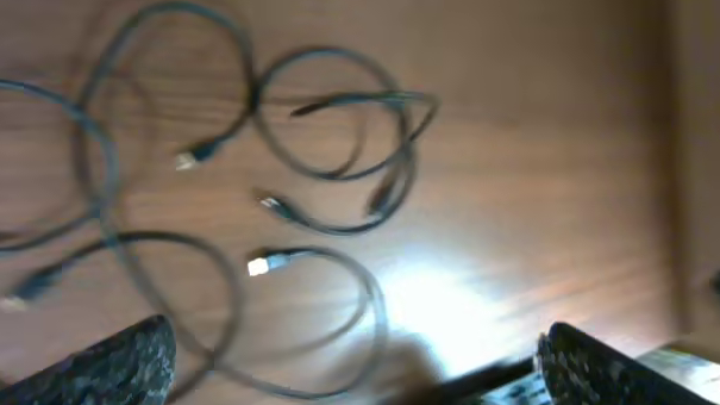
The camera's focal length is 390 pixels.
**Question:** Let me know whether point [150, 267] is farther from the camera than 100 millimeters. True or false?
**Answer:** true

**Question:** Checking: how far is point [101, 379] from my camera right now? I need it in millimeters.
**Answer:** 69 millimeters

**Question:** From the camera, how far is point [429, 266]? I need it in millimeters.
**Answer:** 450 millimeters

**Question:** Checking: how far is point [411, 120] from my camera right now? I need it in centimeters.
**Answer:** 44.2 centimeters

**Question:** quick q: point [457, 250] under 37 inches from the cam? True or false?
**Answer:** true

